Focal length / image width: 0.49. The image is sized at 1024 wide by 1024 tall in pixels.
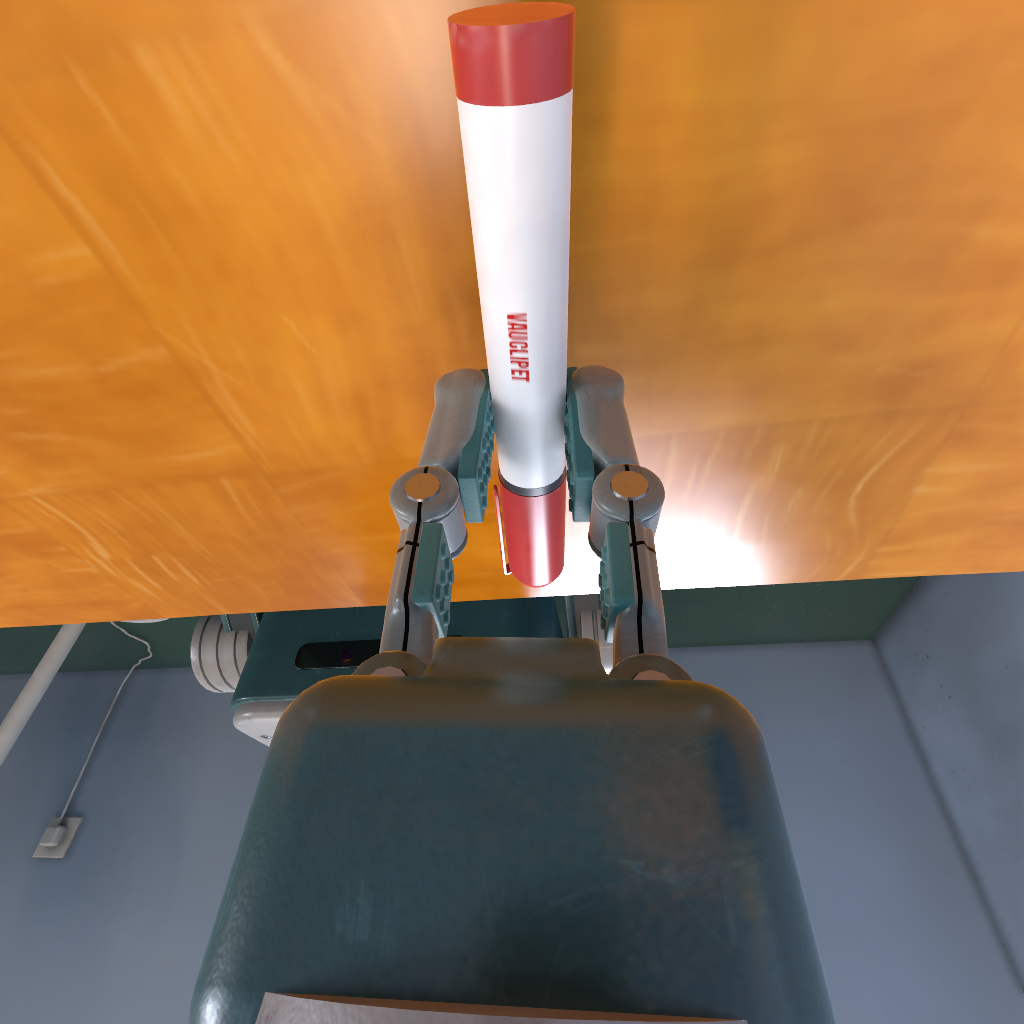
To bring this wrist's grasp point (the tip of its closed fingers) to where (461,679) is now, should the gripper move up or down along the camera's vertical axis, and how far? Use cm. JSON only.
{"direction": "down", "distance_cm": 4.0}

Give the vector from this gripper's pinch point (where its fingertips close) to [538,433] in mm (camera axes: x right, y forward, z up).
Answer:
(2, -1, -2)

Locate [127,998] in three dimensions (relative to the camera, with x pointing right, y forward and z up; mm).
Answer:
(-763, 1045, -965)

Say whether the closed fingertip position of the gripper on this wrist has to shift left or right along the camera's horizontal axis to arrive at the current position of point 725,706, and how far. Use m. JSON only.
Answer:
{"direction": "right", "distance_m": 0.020}

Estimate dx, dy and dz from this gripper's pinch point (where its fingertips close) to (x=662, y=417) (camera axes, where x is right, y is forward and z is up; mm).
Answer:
(45, 51, 11)

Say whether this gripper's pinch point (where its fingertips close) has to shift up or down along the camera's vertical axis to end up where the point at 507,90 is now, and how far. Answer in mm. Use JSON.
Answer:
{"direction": "up", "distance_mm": 37}

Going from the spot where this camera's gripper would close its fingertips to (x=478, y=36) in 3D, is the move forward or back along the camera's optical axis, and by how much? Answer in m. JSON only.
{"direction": "back", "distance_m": 0.052}

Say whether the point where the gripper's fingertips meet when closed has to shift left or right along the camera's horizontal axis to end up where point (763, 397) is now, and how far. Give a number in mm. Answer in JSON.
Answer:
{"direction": "right", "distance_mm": 73}

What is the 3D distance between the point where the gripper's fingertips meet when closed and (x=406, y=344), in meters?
0.056

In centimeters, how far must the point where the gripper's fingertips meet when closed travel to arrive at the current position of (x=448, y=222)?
5.4

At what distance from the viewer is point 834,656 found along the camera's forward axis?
4.051 feet

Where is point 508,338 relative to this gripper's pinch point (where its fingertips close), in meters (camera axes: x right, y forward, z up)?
(-0.004, -0.019, 0.013)

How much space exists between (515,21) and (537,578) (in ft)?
0.416

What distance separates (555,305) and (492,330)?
0.013m

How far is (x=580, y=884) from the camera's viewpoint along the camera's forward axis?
0.048 metres

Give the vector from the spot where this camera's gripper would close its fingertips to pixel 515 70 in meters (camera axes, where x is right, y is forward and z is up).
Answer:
(-0.003, -0.050, 0.038)

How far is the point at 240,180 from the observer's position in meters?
0.120

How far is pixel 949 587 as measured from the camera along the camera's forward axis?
954 millimetres

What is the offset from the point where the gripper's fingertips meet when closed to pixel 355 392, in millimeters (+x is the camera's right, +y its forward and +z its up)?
(-53, 48, 18)

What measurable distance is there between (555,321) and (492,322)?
0.47 inches
